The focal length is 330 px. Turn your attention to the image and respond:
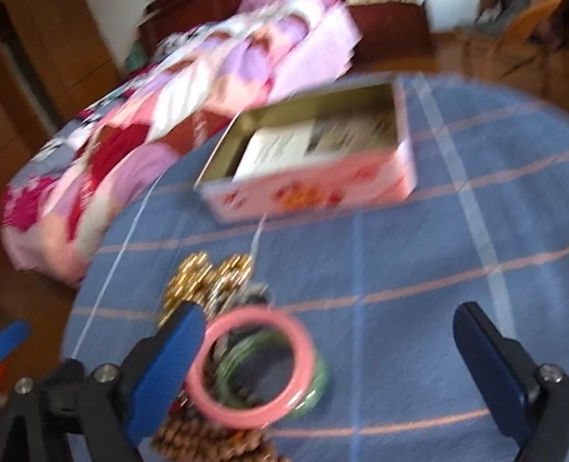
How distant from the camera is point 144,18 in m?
2.42

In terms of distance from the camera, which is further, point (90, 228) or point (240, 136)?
point (90, 228)

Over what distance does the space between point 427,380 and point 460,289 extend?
0.209ft

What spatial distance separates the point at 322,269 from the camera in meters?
0.24

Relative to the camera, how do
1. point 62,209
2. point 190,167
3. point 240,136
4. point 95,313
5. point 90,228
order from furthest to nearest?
point 62,209, point 90,228, point 190,167, point 240,136, point 95,313

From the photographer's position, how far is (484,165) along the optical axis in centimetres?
24.3

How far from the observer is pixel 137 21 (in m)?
2.57

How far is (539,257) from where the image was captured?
6.62 inches

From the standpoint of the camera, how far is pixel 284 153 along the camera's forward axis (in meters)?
0.37

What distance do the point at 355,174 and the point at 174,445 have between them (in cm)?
23.3

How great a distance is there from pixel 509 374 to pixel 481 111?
1.032 ft

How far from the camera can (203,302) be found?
0.24m

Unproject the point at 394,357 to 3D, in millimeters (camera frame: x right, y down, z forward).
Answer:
(62, 75, 176)

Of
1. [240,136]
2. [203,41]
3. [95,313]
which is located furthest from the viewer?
[203,41]

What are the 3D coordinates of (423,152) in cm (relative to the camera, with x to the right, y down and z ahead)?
(13.1, -7.5, 28.8)

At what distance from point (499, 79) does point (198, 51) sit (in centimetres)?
153.3

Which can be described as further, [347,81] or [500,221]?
[347,81]

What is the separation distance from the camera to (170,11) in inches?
89.33

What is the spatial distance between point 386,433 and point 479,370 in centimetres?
9.3

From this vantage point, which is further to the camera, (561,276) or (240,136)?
(240,136)

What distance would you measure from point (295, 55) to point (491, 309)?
4.283ft

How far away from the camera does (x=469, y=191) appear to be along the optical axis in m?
0.23

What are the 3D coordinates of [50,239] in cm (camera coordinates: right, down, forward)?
(-77.5, 3.7, 88.3)
